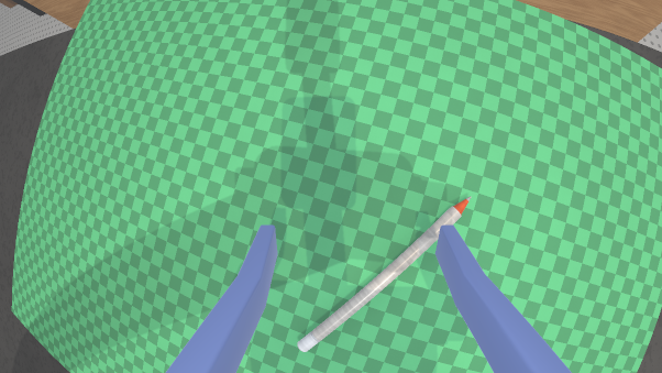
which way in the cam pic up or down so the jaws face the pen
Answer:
Down
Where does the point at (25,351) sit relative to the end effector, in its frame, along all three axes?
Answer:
Left: 322 millimetres, down: 176 millimetres, forward: 17 millimetres
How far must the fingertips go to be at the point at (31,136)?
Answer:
326 millimetres
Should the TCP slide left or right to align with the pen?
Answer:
Right
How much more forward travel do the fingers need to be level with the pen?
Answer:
21 millimetres
